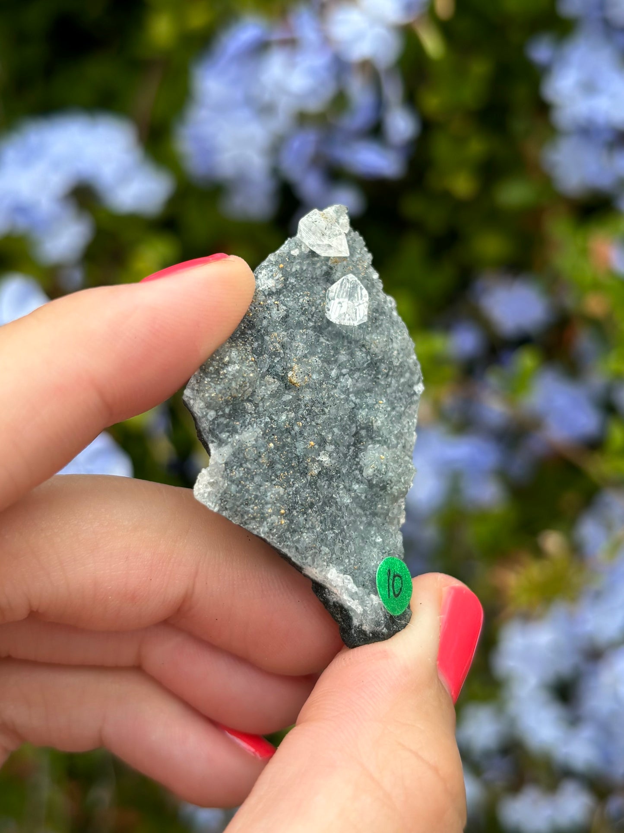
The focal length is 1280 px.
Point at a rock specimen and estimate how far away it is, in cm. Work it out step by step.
Position in the image: (317, 419)
Edge pixels: (304, 219), (350, 646)
Apparent span = sqrt((350 - 304)^2 + (646 - 219)^2) = 429 px
Physical span: about 5.5 cm
Distance = focal length * physical span / apparent span = 1280 * 5.5 / 429 = 16.4 cm
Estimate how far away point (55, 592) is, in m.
0.17
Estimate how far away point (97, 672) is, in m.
0.19
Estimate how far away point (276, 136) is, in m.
0.23
